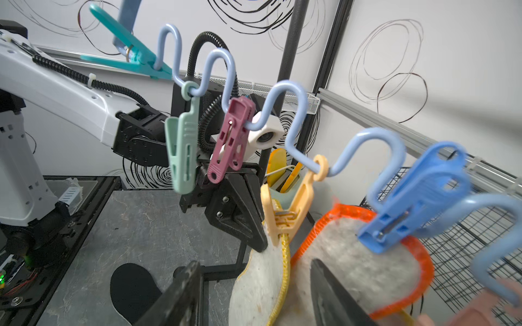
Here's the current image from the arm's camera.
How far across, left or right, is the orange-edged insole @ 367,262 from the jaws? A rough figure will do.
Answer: 6 cm right.
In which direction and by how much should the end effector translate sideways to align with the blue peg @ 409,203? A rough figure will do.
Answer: Roughly 7 cm right.
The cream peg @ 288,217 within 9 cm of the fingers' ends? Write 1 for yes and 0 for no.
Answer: 1
